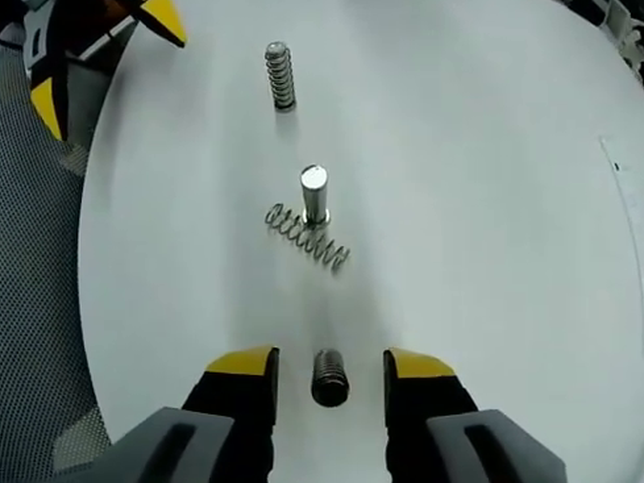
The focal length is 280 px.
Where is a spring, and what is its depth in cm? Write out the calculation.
Position in the image: (310, 238)
Endpoints: (270, 210), (344, 261)
Size in pixels = sqrt((344 - 270)^2 + (261 - 210)^2) = 90 px
Actual size: about 5.5 cm
Depth = focal length * actual size / size in pixels = 280 * 5.5 / 90 = 17.1 cm
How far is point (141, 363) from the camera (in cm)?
14.4
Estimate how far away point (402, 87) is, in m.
0.202
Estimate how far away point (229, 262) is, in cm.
16.4
